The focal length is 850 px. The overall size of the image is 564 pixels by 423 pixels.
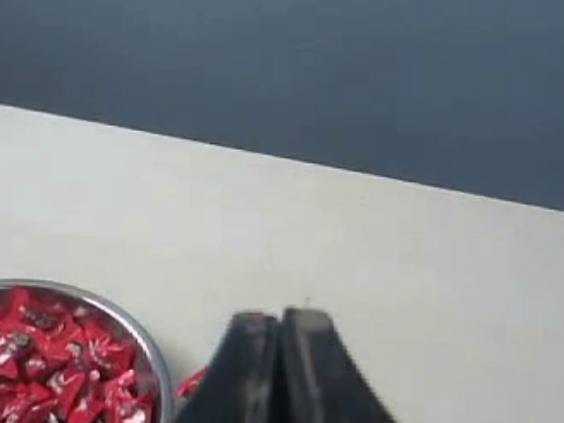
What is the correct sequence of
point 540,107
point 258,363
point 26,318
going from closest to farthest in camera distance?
1. point 258,363
2. point 26,318
3. point 540,107

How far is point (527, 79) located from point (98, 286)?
2.012ft

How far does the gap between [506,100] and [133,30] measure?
497 mm

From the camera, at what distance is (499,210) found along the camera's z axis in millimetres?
793

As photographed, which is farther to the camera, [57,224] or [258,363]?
[57,224]

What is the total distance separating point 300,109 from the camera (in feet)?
3.725

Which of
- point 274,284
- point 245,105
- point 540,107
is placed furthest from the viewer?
point 245,105

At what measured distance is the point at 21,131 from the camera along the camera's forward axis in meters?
0.820

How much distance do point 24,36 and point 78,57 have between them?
0.269ft

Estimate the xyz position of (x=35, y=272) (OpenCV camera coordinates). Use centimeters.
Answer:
(-19.4, 4.7, 67.5)

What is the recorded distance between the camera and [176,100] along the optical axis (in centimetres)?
117.8

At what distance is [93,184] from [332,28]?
16.52 inches

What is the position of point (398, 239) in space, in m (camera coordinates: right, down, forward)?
(0.102, 0.025, 0.746)

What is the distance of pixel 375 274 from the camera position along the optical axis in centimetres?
71.0

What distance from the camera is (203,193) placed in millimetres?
771

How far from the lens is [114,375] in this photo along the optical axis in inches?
23.01

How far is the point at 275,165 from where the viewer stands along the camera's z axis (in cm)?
81.4

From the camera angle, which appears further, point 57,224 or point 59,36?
point 59,36

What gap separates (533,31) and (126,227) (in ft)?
1.813

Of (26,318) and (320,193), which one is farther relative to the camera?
(320,193)

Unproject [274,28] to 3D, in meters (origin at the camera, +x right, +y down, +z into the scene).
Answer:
(-0.010, -0.234, 1.069)

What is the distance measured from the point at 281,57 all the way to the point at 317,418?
1028 millimetres

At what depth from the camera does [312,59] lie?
1.083 metres
